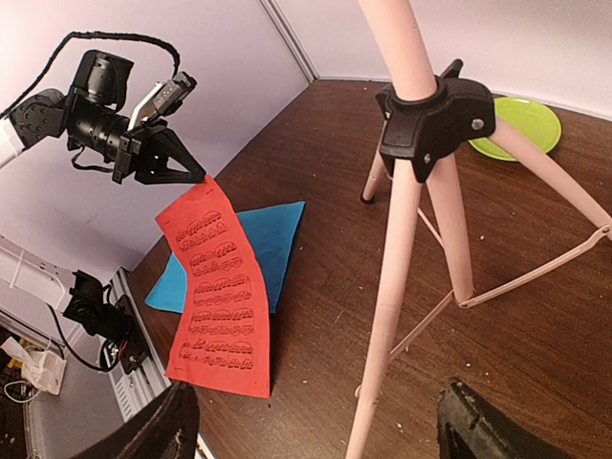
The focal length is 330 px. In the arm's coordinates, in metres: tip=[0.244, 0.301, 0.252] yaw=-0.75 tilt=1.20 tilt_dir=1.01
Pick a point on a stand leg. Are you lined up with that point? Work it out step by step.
Stand leg: at (443, 182)
Where the gripper would land if lowered vertically: (426, 438)
Gap right in the image ≈ 0.062 m
Gap up in the image ≈ 0.104 m
Image right, in the arm's axes = (cos(yaw), sin(yaw)) = (cos(-0.75), sin(-0.75)) = (0.732, -0.682)
Image up, in the arm's axes = (-sin(yaw), cos(yaw)) = (0.682, 0.732)
Move = gap right · image right + gap up · image up = 0.062 · (0.732, -0.682) + 0.104 · (0.682, 0.732) = (0.116, 0.034) m
Target = tip + move = (0.244, 0.301) + (0.116, 0.034) = (0.360, 0.335) m
Distance to move = √(0.116² + 0.034²) = 0.121 m
Lined up (within 0.02 m)? 0.121 ≥ 0.02, so no
